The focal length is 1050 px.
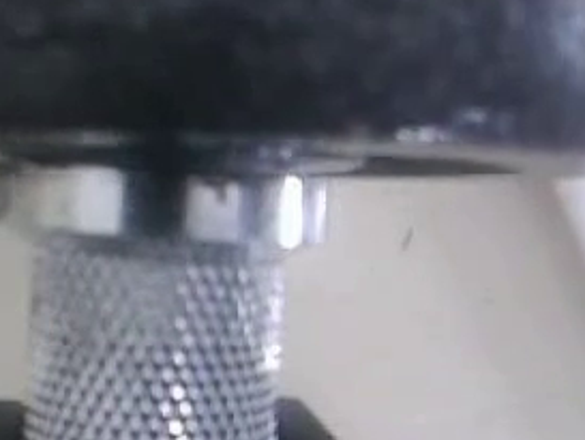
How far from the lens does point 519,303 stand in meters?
0.212

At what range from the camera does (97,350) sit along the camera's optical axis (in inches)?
3.64

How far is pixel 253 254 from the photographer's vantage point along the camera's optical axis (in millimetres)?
95

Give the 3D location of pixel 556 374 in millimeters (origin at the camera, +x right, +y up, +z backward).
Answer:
(51, -30, -216)

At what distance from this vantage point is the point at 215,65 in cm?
6.2

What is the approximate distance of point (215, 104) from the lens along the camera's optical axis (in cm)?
6.2

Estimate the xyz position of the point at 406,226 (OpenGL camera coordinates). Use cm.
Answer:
(2.1, -0.1, -19.9)

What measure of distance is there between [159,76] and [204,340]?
0.037 metres

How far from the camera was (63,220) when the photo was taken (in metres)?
0.086

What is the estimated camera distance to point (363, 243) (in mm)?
193

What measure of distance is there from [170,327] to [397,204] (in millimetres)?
110

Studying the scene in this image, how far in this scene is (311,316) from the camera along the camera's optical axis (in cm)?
18.6

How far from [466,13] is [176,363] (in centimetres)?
4.1

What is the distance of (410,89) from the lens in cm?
6.5

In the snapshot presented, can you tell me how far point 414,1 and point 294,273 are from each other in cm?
12.2

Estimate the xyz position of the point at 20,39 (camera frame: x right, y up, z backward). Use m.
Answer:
(-0.016, 0.011, -0.061)
